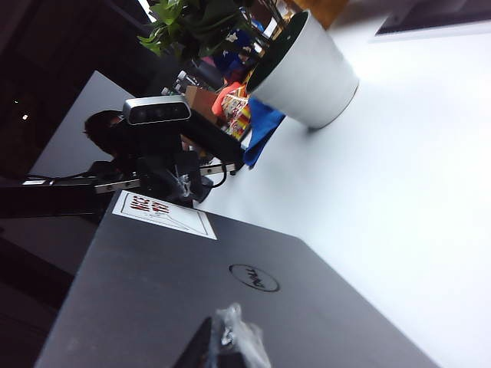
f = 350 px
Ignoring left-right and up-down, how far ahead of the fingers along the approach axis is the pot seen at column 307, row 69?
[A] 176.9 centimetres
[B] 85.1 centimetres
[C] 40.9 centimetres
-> [C] 40.9 centimetres
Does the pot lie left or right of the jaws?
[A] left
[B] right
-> [B] right
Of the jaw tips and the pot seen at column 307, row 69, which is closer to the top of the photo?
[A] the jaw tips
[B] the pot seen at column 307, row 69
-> [B] the pot seen at column 307, row 69
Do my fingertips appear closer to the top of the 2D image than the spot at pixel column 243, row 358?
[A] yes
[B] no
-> [A] yes
